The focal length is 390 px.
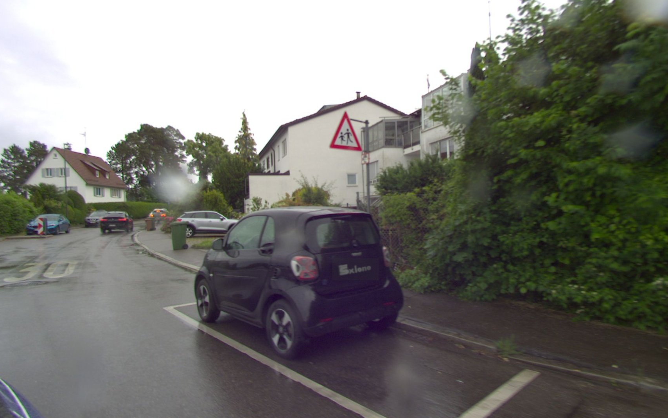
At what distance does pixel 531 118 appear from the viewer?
17.1 feet

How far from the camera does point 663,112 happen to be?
4.51m

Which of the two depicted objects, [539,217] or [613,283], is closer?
[613,283]

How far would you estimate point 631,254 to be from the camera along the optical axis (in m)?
4.51

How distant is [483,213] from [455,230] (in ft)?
1.64

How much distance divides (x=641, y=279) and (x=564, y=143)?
6.09 feet

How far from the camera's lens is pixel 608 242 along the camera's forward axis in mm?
4693

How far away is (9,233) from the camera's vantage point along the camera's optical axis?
2672 cm

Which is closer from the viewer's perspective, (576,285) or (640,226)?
(640,226)

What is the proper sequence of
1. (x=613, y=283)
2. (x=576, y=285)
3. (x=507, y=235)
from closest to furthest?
1. (x=613, y=283)
2. (x=576, y=285)
3. (x=507, y=235)

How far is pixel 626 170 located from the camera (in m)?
4.41

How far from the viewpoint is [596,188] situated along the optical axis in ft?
15.5

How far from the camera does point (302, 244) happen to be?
4.02 m

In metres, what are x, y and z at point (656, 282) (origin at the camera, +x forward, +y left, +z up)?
(4.56, -3.73, -0.83)

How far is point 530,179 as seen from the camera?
18.8 feet

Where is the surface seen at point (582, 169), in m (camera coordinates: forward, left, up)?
(4.59, -2.89, 0.45)

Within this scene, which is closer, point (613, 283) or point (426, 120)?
point (613, 283)

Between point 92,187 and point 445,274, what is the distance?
63452 millimetres

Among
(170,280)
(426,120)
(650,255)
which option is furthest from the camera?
(170,280)

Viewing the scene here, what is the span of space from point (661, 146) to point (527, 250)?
1.93m

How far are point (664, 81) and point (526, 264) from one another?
8.50ft

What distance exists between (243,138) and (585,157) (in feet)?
107

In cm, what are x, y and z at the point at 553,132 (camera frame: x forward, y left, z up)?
(515, -287, 97)
